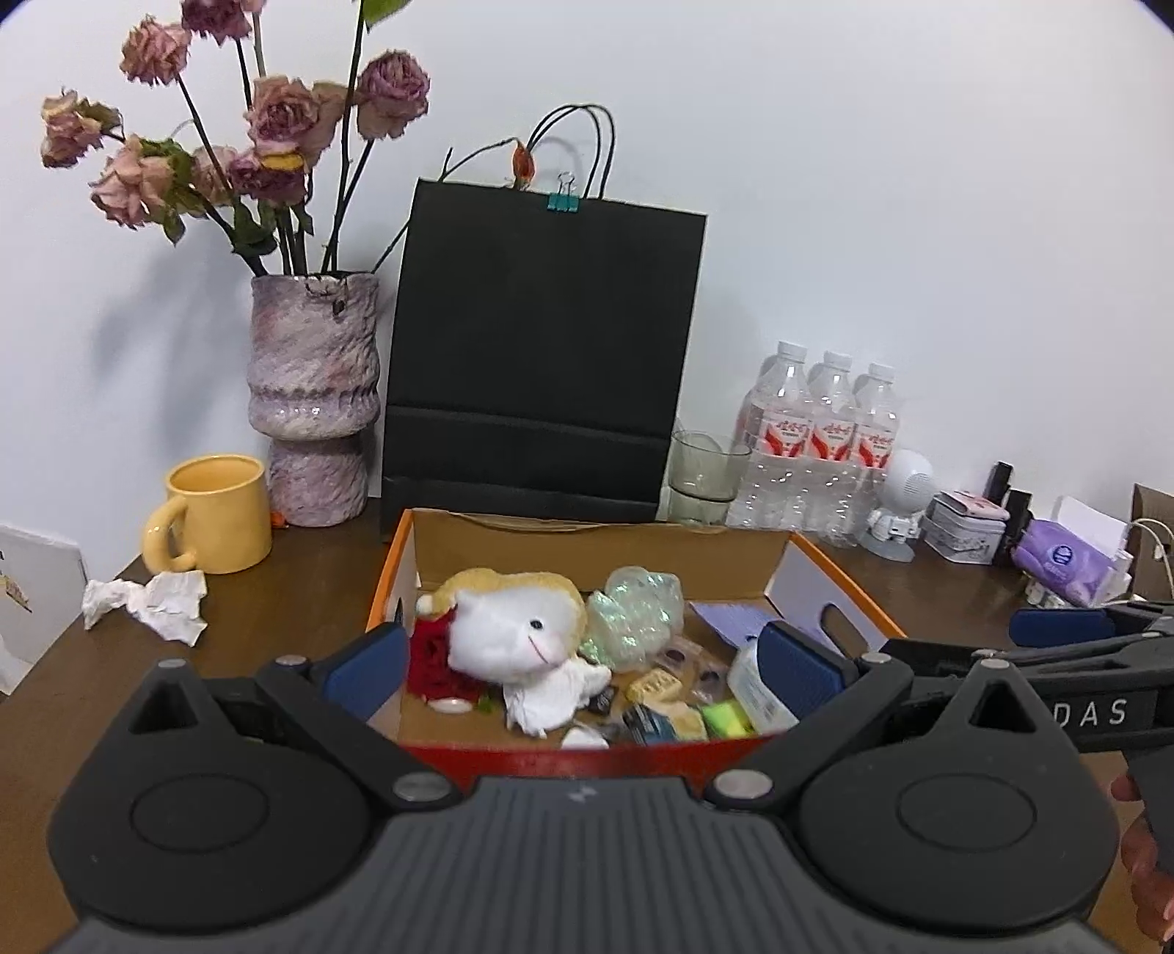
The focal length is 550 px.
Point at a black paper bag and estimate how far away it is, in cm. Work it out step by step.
Location: (544, 360)
Edges: (390, 355), (680, 388)
Size in pixels = √((680 - 390)² + (388 - 355)²) = 292 px
Physical size ≈ 25.0 cm
Depth = focal length × physical size / size in pixels = 550 × 25.0 / 292 = 47.1 cm
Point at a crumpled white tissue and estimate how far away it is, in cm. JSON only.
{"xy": [151, 599], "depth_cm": 30.7}
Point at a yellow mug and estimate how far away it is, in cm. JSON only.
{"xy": [213, 525], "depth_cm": 37.0}
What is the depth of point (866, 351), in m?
0.588
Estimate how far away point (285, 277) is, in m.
0.385
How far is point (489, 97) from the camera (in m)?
0.450
